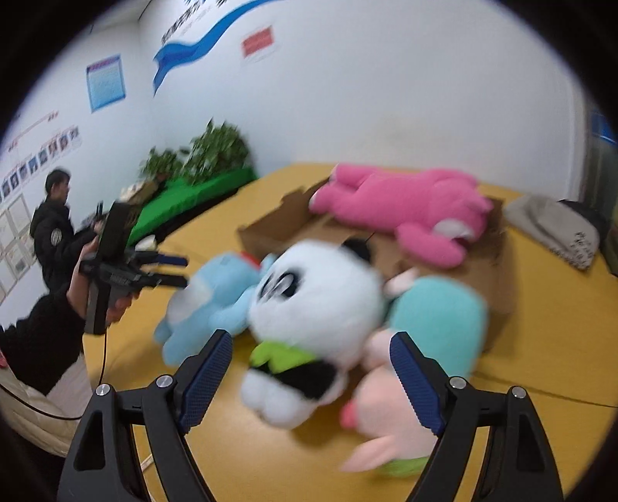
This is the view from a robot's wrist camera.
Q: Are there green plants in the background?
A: Yes, there are leafy green plants in the background.
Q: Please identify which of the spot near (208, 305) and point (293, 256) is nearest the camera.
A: point (293, 256)
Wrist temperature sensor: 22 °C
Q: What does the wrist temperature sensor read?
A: The wrist temperature sensor reads 22 °C.
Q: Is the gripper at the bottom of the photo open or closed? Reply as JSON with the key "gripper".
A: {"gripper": "open"}
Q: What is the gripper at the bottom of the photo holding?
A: The gripper isn't holding anything.
